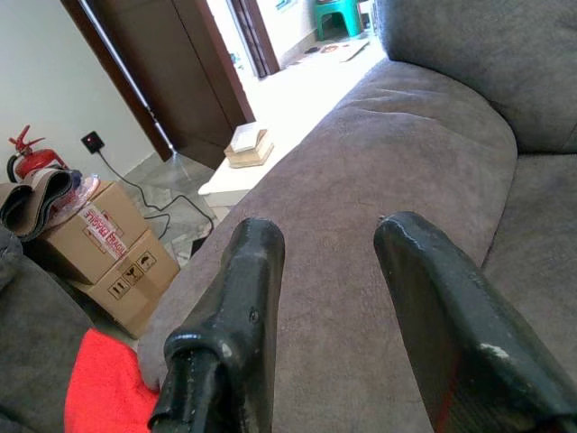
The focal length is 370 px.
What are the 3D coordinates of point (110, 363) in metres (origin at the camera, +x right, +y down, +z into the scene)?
(-0.185, 0.159, 0.376)

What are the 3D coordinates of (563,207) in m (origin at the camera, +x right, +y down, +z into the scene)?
(0.331, -0.005, 0.432)

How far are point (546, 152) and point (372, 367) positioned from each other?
45.2 cm

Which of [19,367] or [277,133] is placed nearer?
[19,367]

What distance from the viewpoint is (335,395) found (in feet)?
0.857

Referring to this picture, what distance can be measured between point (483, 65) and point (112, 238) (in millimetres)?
959

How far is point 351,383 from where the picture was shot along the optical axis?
0.266 m

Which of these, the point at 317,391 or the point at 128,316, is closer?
the point at 317,391

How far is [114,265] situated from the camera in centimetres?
101.9

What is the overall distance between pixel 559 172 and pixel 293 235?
394mm

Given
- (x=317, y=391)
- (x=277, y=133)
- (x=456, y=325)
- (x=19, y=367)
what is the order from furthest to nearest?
1. (x=277, y=133)
2. (x=19, y=367)
3. (x=317, y=391)
4. (x=456, y=325)

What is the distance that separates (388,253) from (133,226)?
1075mm

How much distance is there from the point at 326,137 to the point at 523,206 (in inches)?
10.48

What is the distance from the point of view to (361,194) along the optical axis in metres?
0.374

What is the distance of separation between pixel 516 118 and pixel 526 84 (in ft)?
0.159

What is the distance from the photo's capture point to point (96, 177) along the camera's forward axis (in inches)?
40.20

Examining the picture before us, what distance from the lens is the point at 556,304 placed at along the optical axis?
34.2 centimetres

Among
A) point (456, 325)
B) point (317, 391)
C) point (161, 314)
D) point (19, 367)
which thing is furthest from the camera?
point (19, 367)

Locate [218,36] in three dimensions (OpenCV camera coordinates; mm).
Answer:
(-201, -510, 1055)

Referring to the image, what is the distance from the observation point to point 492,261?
409 mm

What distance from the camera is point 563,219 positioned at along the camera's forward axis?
0.415 m

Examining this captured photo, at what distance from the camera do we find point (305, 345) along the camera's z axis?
0.277 metres
